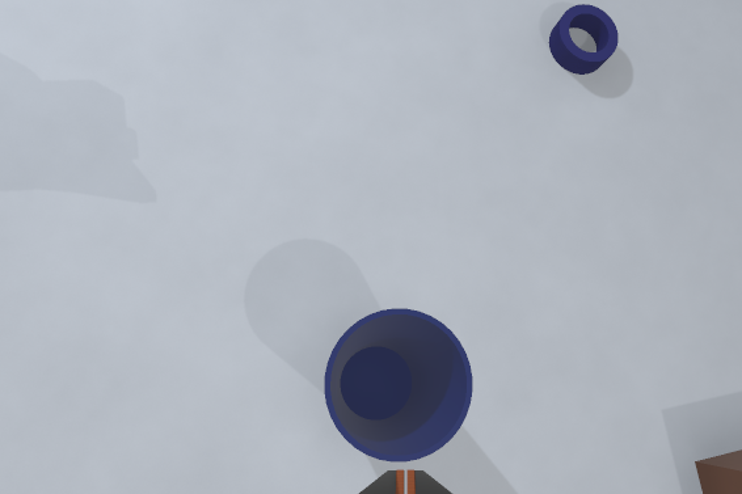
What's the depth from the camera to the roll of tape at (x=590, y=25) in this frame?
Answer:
18.2 in
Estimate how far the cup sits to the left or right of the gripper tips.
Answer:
0.2 in left
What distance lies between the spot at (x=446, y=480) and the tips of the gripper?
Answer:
9.5 in
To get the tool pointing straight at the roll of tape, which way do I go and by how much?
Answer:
5.6 in right, 8.6 in up
